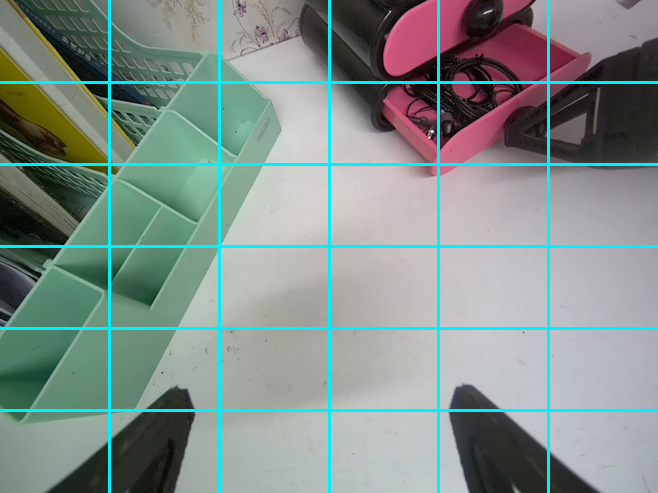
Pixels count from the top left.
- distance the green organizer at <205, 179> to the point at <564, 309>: 353 millimeters
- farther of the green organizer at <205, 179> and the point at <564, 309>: the green organizer at <205, 179>
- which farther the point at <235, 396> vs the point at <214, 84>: the point at <214, 84>
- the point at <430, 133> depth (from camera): 288 millimeters
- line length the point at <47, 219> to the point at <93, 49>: 206 millimeters
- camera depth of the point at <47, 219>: 284 millimeters
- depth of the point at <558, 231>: 250 millimeters
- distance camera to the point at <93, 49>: 330 millimeters
